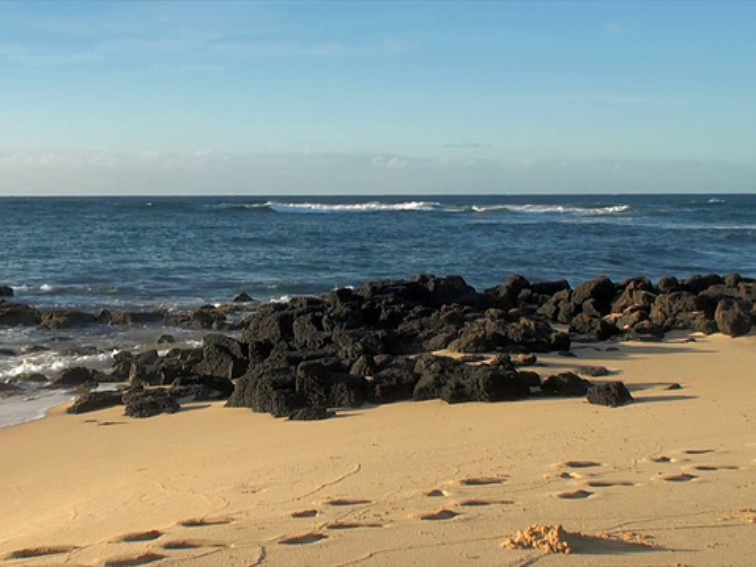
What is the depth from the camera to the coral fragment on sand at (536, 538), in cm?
481.2
